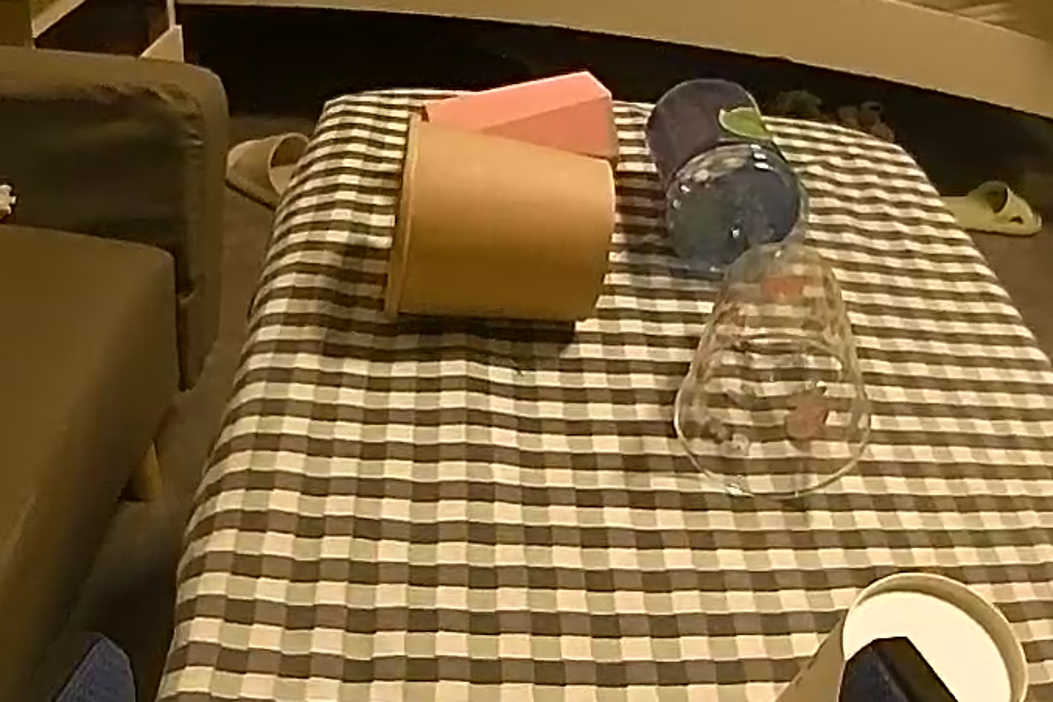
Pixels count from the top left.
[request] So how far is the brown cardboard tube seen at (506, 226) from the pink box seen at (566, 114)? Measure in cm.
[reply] 13.0
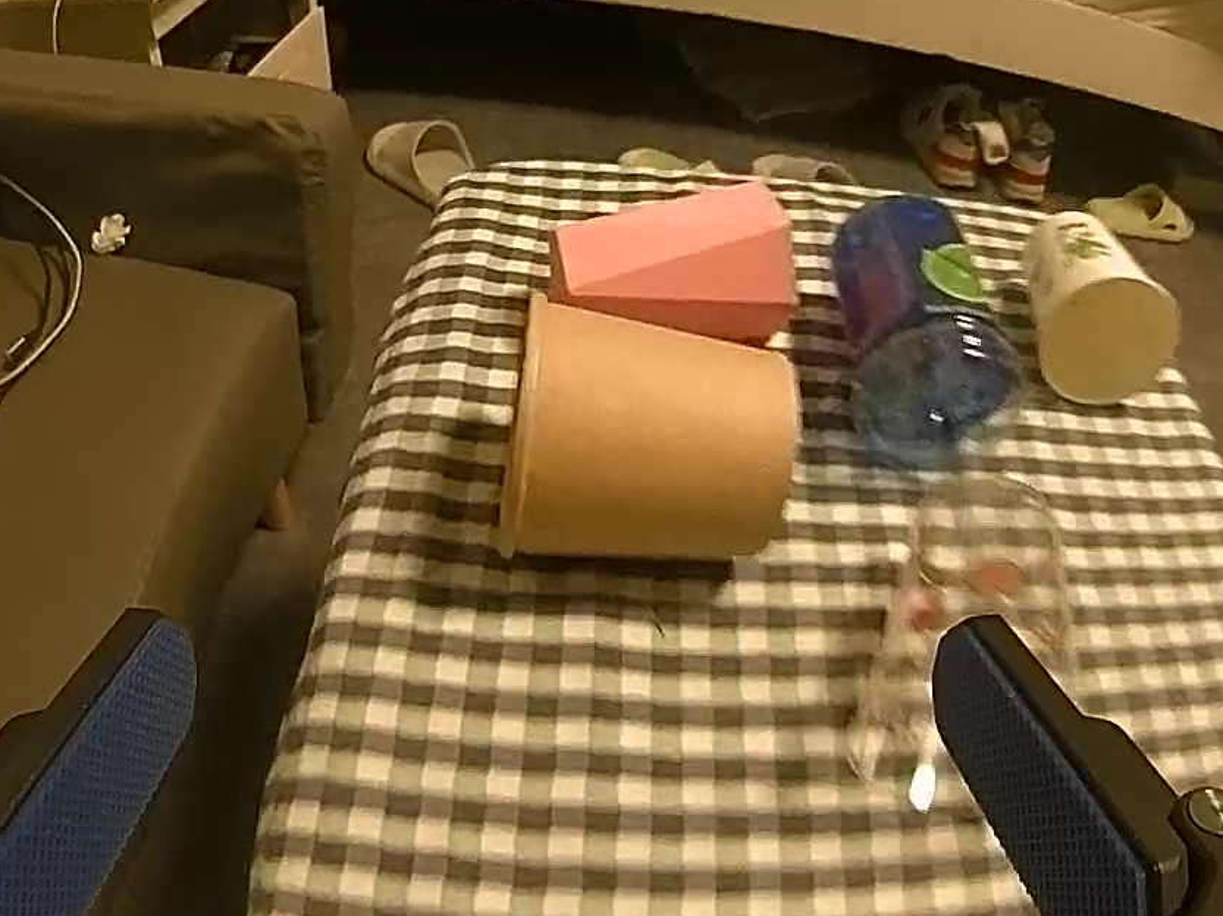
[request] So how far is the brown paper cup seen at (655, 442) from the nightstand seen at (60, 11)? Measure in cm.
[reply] 90.9
